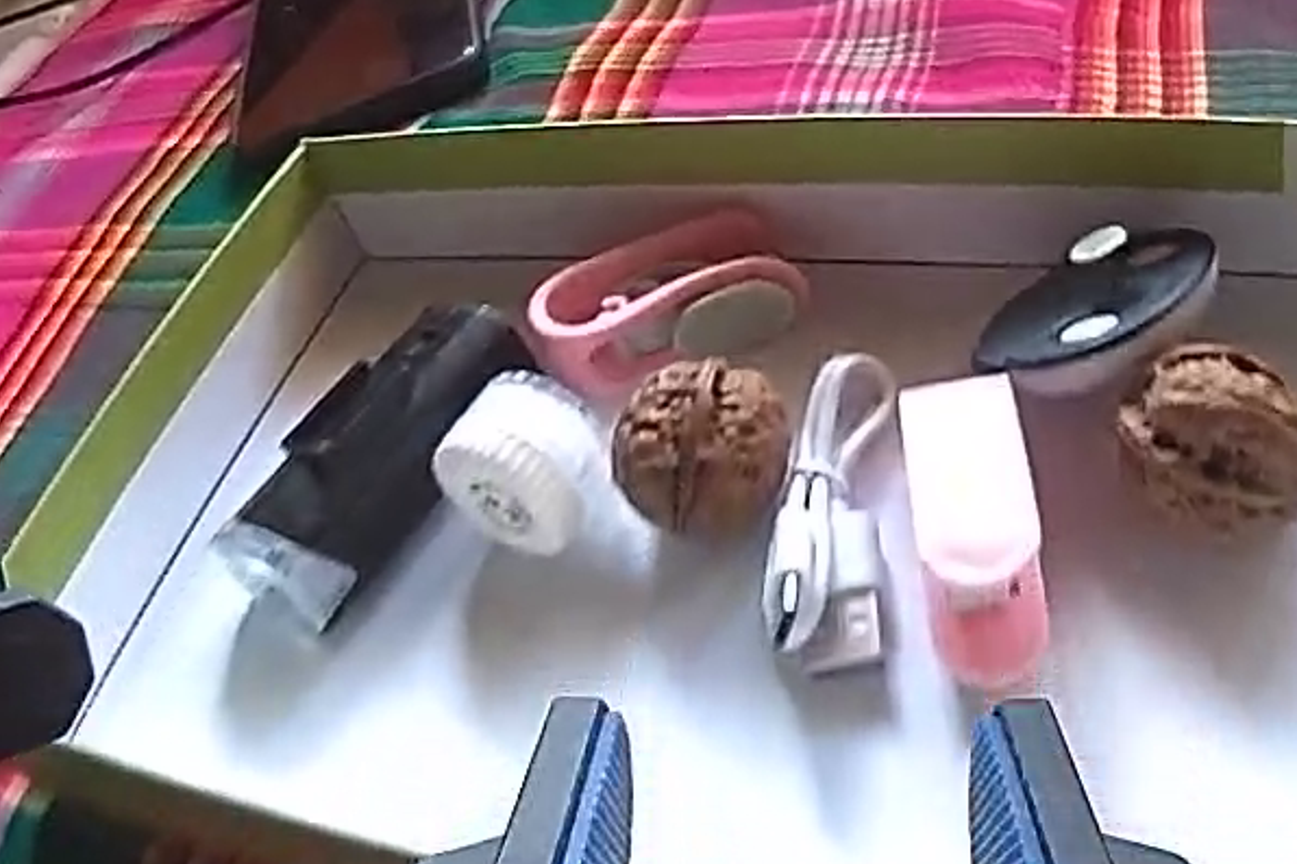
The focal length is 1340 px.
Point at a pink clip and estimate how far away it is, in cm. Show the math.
Pixel: (706, 284)
Edge pixels: (542, 355), (781, 258)
Apparent span = sqrt((781 - 542)**2 + (355 - 258)**2) = 258 px
Actual span ~ 4.7 cm
Distance from the camera = focal length * actual span / apparent span = 1340 * 4.7 / 258 = 24.4 cm
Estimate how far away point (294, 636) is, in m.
0.225
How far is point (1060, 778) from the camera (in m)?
0.104
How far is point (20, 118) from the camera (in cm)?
41.5
